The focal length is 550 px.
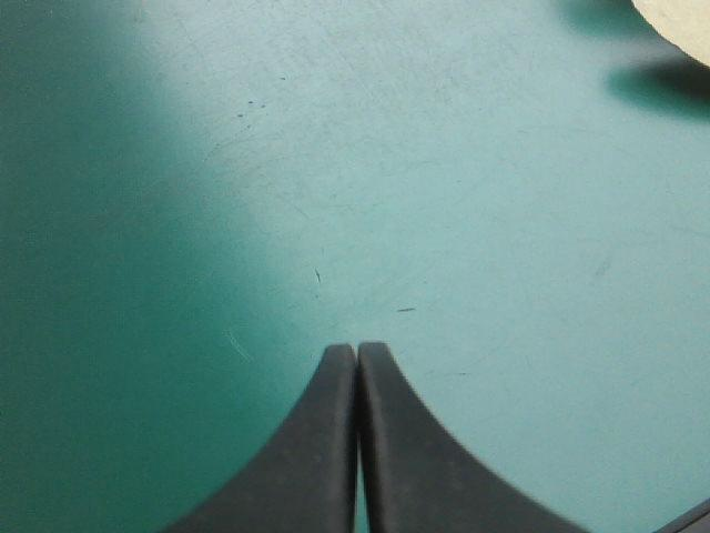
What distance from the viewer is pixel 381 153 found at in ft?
1.10

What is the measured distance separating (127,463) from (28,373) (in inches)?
3.04

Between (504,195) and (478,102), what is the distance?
0.241ft

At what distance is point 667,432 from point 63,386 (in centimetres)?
28.4

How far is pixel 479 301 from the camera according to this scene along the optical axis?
27.9cm

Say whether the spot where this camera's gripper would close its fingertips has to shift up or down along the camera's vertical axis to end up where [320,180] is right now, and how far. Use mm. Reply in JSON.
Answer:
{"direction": "up", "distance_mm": 67}

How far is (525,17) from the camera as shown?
0.39 metres

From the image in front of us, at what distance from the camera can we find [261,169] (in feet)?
1.12

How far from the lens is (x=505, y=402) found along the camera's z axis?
0.25 meters

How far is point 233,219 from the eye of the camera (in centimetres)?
32.3

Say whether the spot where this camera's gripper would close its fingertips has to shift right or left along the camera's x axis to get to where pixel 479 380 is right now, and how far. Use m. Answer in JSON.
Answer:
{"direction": "right", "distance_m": 0.059}

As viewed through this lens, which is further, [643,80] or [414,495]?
[643,80]

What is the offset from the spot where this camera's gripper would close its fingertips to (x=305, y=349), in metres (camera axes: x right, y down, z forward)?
(-0.024, 0.024, 0.155)

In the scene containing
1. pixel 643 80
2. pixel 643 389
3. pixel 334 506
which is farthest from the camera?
pixel 643 80

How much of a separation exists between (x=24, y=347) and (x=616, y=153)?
1.122 feet

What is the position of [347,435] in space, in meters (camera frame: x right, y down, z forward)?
(0.000, 0.030, 0.084)

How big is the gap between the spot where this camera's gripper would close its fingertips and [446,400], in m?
0.15

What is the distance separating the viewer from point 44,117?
391 mm

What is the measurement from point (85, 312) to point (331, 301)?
0.13m

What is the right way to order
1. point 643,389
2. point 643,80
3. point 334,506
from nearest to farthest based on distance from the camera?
point 334,506
point 643,389
point 643,80

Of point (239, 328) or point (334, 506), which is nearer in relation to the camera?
point (334, 506)

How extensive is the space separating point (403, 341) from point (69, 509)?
16.8cm

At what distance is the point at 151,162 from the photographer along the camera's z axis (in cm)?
35.5

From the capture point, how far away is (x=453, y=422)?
25.1 cm

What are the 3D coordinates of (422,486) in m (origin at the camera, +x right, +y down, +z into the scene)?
(0.009, 0.030, 0.067)

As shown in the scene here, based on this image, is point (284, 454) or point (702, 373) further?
point (702, 373)

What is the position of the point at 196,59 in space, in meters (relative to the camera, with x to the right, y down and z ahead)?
(-0.113, -0.133, 0.407)
